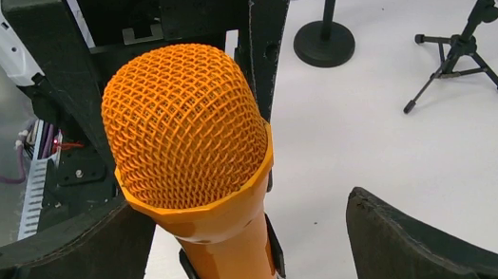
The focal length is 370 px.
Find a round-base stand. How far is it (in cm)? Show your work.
Position in the image: (317, 52)
Endpoints: (294, 44), (354, 44)
Apparent span = 354 − 294 = 60 px
Actual span ≈ 10.8 cm
Distance = focal length × actual span ÷ apparent span = 370 × 10.8 ÷ 60 = 66.6 cm
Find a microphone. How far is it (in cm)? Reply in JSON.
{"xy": [189, 134], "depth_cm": 9.4}
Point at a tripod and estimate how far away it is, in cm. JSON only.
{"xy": [463, 44], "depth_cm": 54.5}
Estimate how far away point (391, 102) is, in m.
0.599
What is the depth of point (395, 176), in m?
0.529
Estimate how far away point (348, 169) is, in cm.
53.9
